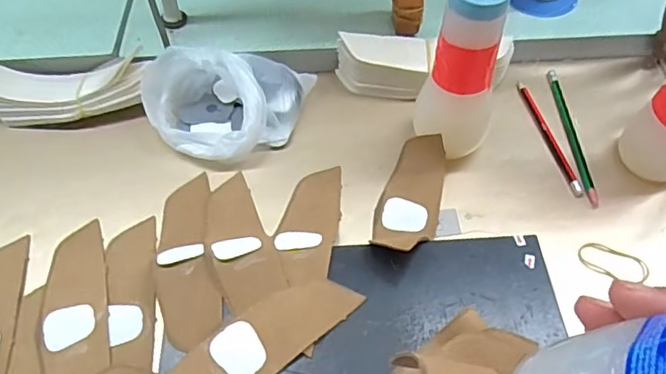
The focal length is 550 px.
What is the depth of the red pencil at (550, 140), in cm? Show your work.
Edges: (518, 82), (581, 197)
True size across the line of sight ~ 12.8 cm
Size in pixels = sqrt((581 - 518)**2 + (197 - 82)**2) = 131 px
Depth = focal length * true size / size in pixels = 550 * 12.8 / 131 = 53.7 cm
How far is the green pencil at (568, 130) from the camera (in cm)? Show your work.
Edges: (549, 70), (596, 207)
True size across the line of sight ~ 14.4 cm
Size in pixels = sqrt((596 - 549)**2 + (207 - 70)**2) = 145 px
Depth = focal length * true size / size in pixels = 550 * 14.4 / 145 = 54.6 cm
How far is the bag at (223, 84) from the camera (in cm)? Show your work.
Edges: (140, 90), (298, 116)
True size across the line of sight ~ 15.7 cm
Size in pixels = sqrt((298 - 140)**2 + (116 - 90)**2) = 160 px
Depth = focal length * true size / size in pixels = 550 * 15.7 / 160 = 54.0 cm
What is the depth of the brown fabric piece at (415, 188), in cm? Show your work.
Edges: (421, 135), (404, 251)
True size across the line of sight ~ 10.5 cm
Size in pixels = sqrt((421 - 404)**2 + (251 - 135)**2) = 117 px
Depth = focal length * true size / size in pixels = 550 * 10.5 / 117 = 49.4 cm
